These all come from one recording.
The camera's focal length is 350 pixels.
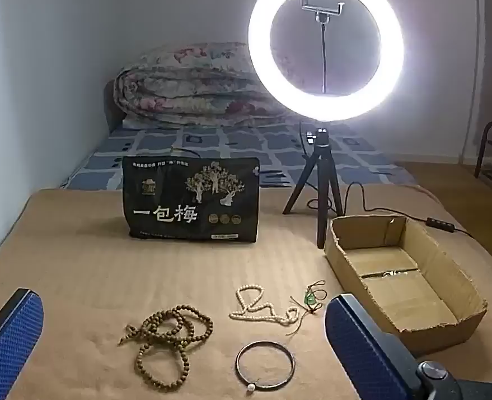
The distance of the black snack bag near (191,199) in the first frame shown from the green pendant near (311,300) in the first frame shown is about 25.8 centimeters.
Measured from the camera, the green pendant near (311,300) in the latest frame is 47.1 centimeters away.
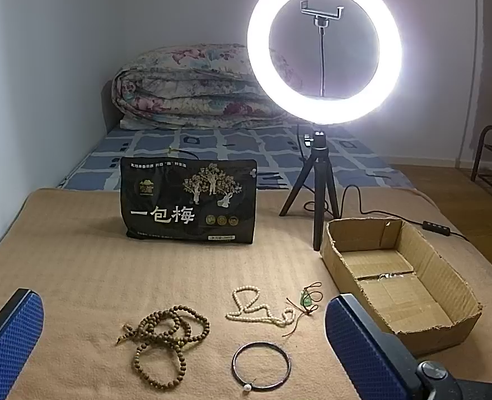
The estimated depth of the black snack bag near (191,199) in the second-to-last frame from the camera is 57.6 centimeters.
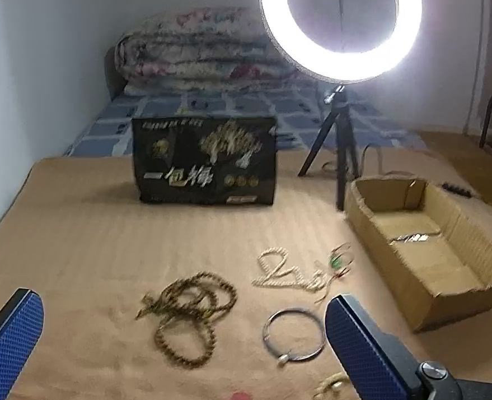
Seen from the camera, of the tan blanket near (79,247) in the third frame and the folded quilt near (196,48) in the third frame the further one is the folded quilt.
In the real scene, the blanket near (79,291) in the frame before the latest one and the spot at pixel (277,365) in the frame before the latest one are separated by 29.6 centimeters, point to point.
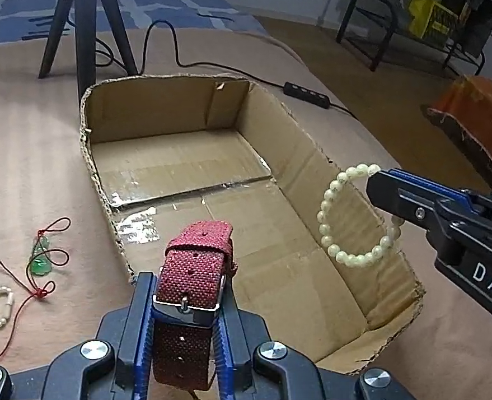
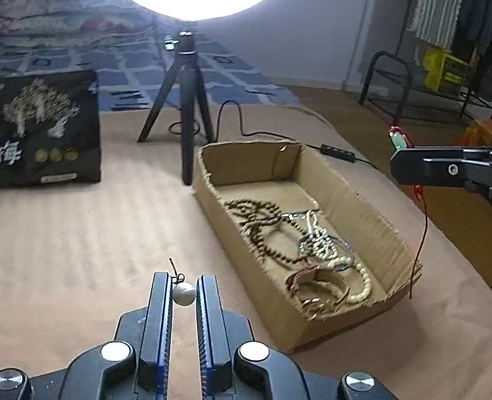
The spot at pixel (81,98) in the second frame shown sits 97.4 centimeters from the camera.
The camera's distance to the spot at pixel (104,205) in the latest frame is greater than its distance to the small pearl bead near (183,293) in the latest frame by 26.8 centimeters.
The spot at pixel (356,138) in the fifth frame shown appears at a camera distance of 159.1 centimeters.
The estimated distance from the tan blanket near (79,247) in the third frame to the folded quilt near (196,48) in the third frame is 95.6 centimeters.
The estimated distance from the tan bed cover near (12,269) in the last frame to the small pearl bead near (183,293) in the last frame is 26.4 centimeters.
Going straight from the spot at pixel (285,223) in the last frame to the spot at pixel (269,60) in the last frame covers 168.8 centimeters.
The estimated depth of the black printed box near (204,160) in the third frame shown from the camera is 54.6 centimeters.
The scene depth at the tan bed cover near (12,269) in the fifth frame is 27.9 centimeters.
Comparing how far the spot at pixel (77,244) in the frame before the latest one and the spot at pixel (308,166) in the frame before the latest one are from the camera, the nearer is the spot at pixel (77,244) in the frame before the latest one.
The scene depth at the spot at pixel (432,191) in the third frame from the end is 53.4 centimeters.
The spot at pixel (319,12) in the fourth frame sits 188.9 centimeters from the camera.
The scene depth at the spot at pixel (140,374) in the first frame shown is 34.0 centimeters.
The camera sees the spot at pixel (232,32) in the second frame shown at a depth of 154.9 centimeters.
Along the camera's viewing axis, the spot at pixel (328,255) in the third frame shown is 47.1 centimeters out.
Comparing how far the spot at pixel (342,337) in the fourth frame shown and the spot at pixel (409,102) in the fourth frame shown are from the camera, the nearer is the spot at pixel (342,337) in the fourth frame shown.
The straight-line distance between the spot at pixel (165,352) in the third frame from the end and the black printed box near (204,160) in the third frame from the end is 31.3 centimeters.
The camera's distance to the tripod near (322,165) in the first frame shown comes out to 59.7 centimeters.
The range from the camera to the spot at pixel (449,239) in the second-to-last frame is 10.7 centimeters.
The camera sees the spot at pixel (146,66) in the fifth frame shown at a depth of 88.2 centimeters.
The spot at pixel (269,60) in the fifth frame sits 189.1 centimeters from the camera.
